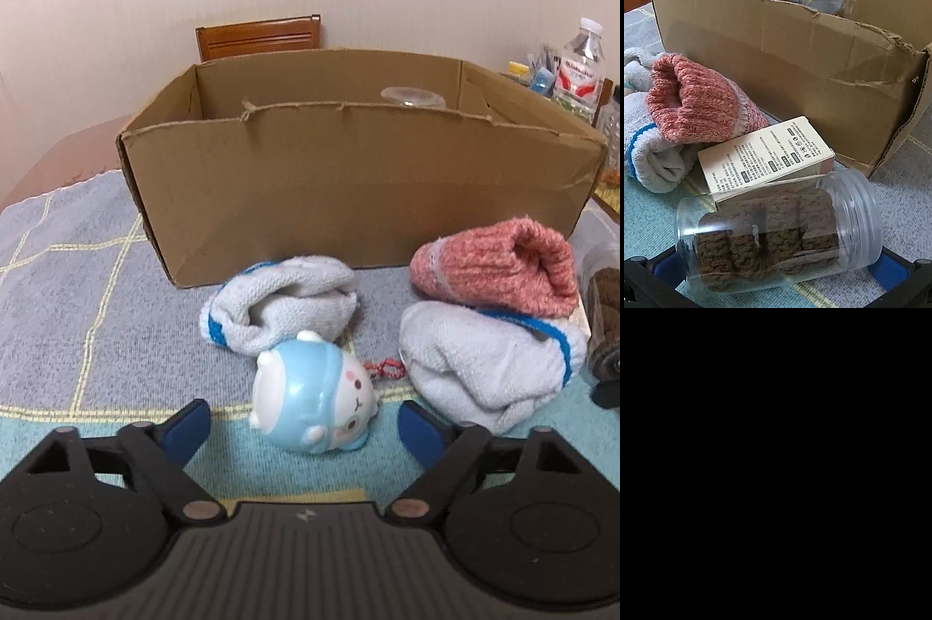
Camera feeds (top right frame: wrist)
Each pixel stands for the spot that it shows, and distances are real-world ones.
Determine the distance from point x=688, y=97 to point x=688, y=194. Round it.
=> around 3 inches
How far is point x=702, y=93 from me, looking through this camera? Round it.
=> around 5 inches
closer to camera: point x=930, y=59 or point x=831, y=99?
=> point x=930, y=59
